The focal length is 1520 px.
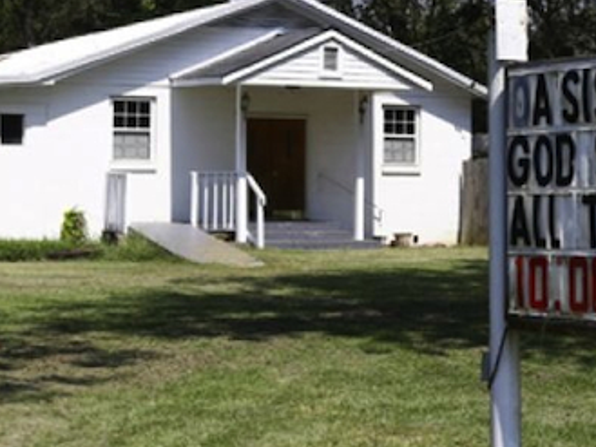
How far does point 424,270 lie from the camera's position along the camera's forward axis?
23.0 m

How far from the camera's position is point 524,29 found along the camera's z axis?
6.50 metres

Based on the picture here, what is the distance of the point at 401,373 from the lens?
11564mm

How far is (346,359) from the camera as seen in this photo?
12.5m

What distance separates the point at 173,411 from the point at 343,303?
25.7 ft

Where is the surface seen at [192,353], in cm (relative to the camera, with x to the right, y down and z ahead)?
(-89, 111, 1306)

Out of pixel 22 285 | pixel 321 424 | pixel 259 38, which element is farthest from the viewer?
pixel 259 38

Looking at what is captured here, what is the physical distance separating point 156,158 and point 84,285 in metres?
9.00

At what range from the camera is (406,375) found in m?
11.5

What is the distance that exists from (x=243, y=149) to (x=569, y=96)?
75.1ft

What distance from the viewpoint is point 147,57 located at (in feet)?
96.0

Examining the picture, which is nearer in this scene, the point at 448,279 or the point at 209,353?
the point at 209,353

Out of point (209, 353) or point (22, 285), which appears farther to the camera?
point (22, 285)

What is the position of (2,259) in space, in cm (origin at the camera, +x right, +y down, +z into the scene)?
(-509, 63, 2669)

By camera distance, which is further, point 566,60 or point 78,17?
point 78,17

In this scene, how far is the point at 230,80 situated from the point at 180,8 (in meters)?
23.5

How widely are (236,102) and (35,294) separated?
1134cm

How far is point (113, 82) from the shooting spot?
95.1 feet

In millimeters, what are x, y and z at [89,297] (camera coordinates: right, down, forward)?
(-2499, 893, 18504)

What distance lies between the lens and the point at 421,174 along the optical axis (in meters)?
30.9

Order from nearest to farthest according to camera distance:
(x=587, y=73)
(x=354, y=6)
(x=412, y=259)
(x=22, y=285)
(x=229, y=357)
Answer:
(x=587, y=73), (x=229, y=357), (x=22, y=285), (x=412, y=259), (x=354, y=6)

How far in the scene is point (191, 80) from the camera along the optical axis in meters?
29.2

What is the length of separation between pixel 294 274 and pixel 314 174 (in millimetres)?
9054
